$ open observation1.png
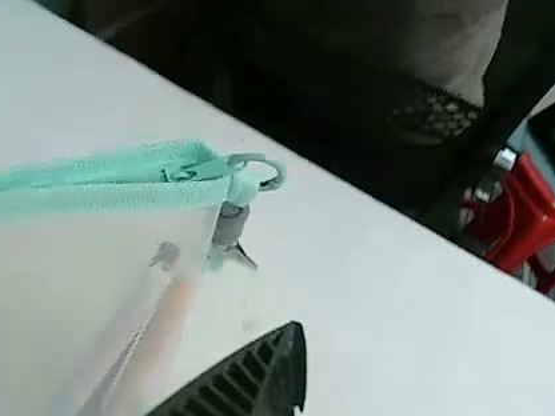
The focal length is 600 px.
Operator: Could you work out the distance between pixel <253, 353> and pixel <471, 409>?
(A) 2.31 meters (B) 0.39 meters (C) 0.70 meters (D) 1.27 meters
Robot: B
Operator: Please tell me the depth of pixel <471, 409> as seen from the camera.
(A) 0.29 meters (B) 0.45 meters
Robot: B
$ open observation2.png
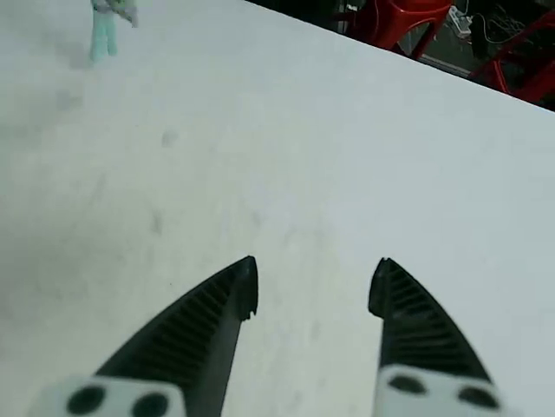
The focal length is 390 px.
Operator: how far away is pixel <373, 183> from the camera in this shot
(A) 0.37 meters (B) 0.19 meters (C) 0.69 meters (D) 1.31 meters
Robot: A
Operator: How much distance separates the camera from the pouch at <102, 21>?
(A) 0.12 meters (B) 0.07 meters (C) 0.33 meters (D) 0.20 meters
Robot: C
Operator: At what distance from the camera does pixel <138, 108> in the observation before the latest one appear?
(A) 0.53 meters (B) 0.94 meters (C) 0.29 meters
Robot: A
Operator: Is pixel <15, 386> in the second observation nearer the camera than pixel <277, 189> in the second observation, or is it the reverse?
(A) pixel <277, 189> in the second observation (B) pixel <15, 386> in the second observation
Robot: B
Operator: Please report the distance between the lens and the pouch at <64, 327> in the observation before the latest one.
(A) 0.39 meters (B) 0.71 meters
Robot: A
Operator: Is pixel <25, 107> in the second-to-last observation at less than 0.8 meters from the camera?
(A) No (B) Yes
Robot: B
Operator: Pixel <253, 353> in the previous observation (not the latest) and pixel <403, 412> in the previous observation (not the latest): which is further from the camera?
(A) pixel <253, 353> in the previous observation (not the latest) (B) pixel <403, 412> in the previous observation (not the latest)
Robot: B
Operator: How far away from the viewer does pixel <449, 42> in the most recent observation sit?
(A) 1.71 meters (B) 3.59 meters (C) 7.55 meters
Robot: A
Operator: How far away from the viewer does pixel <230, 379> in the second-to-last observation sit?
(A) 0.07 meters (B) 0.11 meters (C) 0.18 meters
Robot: B
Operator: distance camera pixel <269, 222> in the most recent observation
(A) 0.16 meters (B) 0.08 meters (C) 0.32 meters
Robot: C
